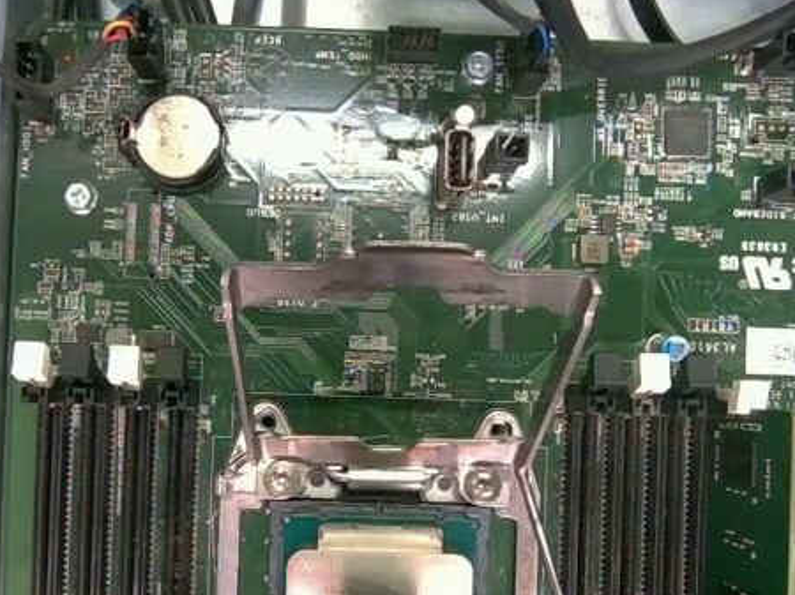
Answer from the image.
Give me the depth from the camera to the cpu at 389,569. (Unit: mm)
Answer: Roughly 161 mm
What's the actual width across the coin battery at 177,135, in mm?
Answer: Roughly 24 mm
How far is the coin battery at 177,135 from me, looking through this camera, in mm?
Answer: Roughly 165 mm
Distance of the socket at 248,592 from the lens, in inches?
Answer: Roughly 6.6 in
